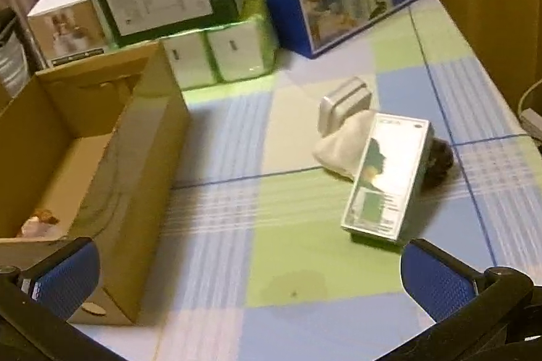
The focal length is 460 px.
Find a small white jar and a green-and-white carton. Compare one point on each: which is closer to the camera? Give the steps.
Small white jar: pixel (342, 100), depth ≈ 50.0 cm
Green-and-white carton: pixel (388, 177), depth ≈ 39.9 cm
Depths: 39.9 < 50.0
Closer to the camera: green-and-white carton
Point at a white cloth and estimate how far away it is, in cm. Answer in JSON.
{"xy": [342, 146], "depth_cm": 46.4}
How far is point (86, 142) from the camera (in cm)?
68.1
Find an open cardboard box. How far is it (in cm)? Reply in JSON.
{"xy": [129, 161], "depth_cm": 45.0}
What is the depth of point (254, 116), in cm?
62.3
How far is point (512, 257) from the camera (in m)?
0.346
